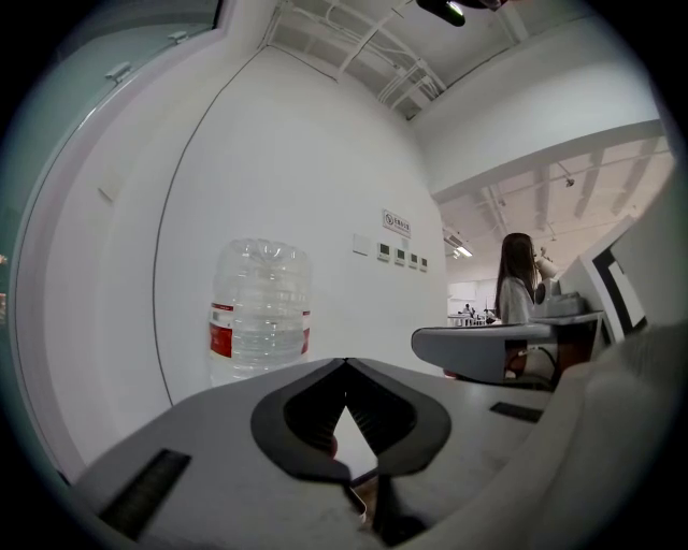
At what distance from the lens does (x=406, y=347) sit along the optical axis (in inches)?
37.27

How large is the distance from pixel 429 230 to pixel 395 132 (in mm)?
1060

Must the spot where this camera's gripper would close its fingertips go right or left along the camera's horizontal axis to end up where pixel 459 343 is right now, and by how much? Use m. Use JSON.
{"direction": "right", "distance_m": 0.076}

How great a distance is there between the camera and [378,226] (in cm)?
91.2

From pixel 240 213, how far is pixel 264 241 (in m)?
0.296

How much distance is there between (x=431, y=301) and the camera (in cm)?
116.7

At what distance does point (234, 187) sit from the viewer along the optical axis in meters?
0.503

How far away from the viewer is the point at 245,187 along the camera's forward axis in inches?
20.69

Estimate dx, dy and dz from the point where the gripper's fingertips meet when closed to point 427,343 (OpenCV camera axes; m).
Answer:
(0.064, 0.006, 0.017)

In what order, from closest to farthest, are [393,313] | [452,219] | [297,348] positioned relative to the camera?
[297,348]
[393,313]
[452,219]

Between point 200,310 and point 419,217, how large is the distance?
1463mm

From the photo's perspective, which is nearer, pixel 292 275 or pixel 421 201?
pixel 292 275

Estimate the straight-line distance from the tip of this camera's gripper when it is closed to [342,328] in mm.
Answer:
626

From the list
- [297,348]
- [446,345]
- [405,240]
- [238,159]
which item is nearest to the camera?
[446,345]

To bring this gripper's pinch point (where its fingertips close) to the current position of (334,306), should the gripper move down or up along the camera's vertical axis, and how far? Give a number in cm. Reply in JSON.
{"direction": "down", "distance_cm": 8.3}

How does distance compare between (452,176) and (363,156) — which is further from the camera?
(452,176)

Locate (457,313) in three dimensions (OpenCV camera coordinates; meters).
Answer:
(5.163, 1.733, 6.488)

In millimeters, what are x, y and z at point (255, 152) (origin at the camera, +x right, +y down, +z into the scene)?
(-389, -538, 549)

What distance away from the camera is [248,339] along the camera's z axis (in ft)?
0.958

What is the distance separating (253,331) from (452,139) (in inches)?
89.62

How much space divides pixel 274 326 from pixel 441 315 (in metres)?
1.360

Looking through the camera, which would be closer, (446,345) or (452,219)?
(446,345)

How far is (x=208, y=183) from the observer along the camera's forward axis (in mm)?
444

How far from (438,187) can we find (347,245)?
52.05 inches

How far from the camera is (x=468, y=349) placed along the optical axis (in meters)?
0.092

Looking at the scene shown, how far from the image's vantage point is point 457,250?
512.0 cm

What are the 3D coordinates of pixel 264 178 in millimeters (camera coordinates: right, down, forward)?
(-330, -400, 572)
